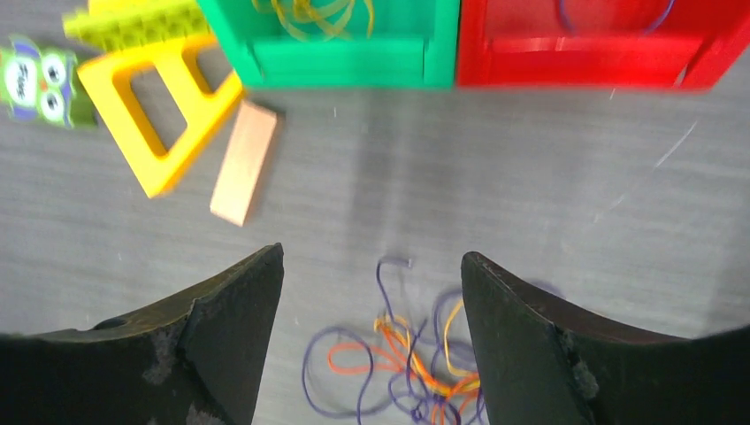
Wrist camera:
Looking at this frame, how far are the fingertips from the red bin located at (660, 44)?
A) 160 mm
B) 94 mm
A)
From the tips of the fingers, how far forward along the approach axis is the owl block?
A) 144 mm
B) 308 mm
A)
sideways move needed to align with the owl block?
A) right: 225 mm
B) left: 225 mm
B)
